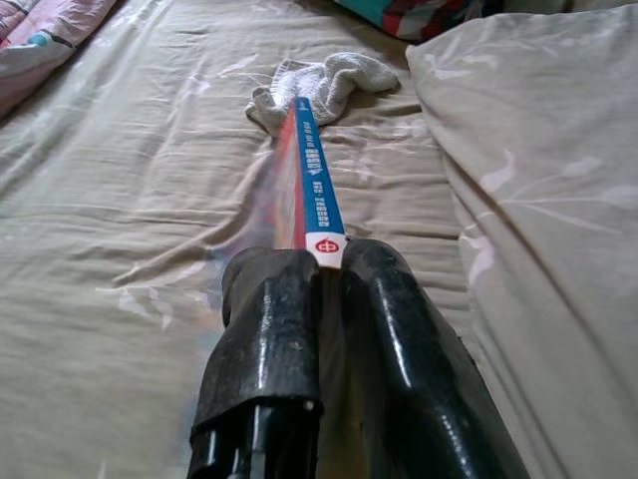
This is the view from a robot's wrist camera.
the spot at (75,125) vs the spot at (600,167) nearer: The spot at (600,167)
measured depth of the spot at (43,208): 472 mm
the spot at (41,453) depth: 302 mm
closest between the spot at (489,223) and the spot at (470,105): The spot at (489,223)
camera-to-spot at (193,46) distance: 669 mm
